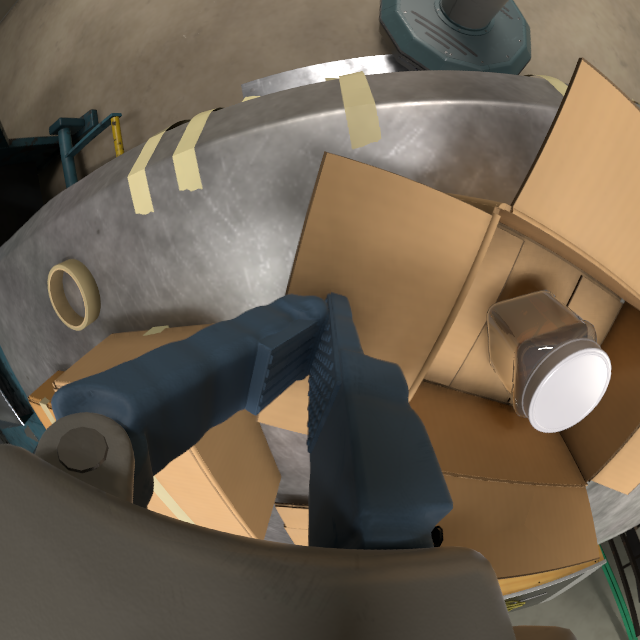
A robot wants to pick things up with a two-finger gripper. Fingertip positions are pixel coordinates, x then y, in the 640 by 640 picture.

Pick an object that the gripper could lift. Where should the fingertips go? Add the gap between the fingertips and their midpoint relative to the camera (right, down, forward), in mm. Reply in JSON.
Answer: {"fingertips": [[83, 308], [90, 333]], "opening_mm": 37, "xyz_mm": [-306, 1, 314]}

